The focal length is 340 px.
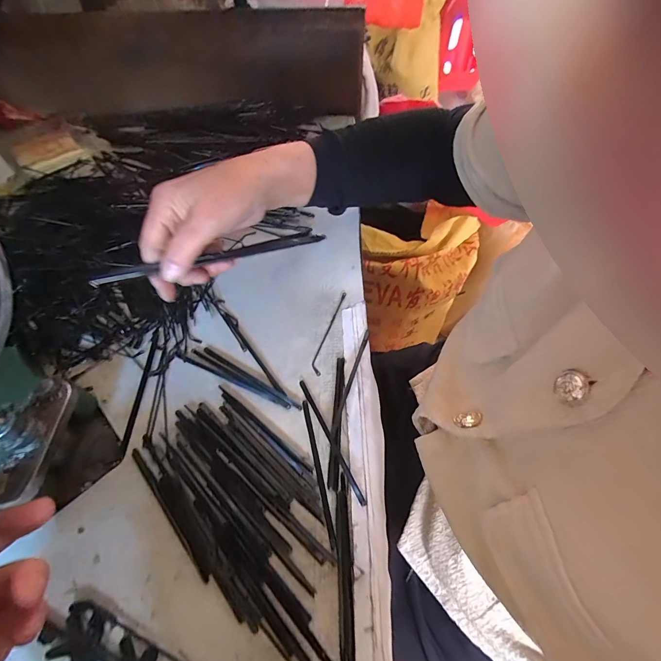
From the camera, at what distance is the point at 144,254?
0.26 metres

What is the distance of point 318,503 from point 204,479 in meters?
0.08

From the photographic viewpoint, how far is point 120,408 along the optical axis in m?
0.26

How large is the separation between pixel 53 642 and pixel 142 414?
0.427 feet

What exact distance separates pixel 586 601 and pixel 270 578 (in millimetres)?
157

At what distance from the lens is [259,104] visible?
1.617ft

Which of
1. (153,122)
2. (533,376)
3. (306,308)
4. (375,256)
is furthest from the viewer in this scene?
(375,256)

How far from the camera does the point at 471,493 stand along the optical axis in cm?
20.4

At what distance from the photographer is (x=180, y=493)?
0.729 feet

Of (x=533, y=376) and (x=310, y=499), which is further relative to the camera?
(x=310, y=499)

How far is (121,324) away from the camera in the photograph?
0.30 metres

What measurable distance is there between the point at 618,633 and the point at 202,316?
12.34 inches

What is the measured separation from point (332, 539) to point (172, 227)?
24.5 cm

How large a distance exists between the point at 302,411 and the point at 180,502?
10.0 centimetres

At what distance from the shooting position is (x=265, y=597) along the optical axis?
0.19 m

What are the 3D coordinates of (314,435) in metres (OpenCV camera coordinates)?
(-0.012, 0.077, 0.246)

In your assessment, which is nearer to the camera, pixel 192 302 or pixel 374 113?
pixel 192 302

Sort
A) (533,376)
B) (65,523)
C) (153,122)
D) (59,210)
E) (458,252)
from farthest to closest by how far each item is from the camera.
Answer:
(458,252), (153,122), (59,210), (65,523), (533,376)

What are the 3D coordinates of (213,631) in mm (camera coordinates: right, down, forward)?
(-66, 168, 185)

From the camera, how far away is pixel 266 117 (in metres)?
0.47

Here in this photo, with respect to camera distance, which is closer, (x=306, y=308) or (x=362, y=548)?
(x=362, y=548)

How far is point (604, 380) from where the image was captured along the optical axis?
15.6 centimetres

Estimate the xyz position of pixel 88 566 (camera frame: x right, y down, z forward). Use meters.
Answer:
(-0.149, 0.145, 0.203)
